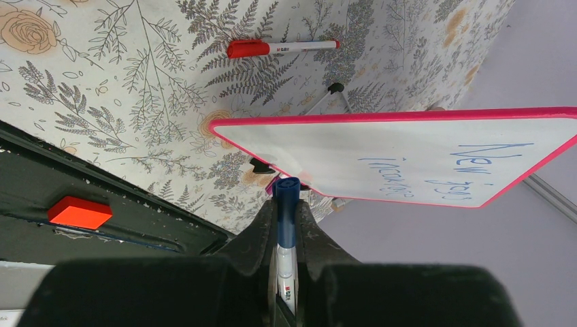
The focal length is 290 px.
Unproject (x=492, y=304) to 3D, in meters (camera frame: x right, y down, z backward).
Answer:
(0.022, 0.015, -0.031)

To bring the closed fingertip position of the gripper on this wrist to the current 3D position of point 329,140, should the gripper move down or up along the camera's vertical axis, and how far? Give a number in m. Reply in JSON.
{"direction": "up", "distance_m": 0.043}

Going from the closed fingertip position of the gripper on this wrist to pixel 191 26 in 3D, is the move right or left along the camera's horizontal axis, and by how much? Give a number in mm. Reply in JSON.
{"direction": "left", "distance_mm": 76}

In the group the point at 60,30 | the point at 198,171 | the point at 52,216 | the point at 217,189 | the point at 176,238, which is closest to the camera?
the point at 60,30

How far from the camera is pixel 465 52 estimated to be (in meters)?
0.60

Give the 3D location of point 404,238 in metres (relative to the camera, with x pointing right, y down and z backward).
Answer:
(0.346, 0.217, -0.880)

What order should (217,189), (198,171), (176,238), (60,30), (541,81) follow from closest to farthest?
(60,30) < (198,171) < (217,189) < (176,238) < (541,81)

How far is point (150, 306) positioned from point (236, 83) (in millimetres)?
293

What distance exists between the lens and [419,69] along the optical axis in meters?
0.53

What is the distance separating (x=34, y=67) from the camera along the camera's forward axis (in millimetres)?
191

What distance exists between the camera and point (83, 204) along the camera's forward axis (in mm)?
291

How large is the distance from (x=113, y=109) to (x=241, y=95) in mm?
126

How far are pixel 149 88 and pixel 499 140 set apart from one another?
285 millimetres

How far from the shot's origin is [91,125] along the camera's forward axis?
9.60 inches

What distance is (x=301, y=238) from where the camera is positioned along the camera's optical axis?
91 mm

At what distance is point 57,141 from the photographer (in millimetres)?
237

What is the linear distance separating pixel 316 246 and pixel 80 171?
27.5 cm

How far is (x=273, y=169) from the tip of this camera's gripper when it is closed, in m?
0.30

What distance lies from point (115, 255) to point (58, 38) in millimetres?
305

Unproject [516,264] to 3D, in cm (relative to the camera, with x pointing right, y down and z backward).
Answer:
(61.8, 26.6, -78.7)

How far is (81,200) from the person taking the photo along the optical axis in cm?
29.1

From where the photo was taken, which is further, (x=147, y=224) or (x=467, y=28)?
(x=467, y=28)

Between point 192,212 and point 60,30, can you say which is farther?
point 192,212

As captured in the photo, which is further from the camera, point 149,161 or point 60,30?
point 149,161

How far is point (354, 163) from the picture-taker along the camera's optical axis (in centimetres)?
34.5

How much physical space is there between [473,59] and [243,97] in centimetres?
59.4

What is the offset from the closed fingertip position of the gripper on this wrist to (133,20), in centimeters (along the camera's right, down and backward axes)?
(-10.8, -12.2, -5.5)
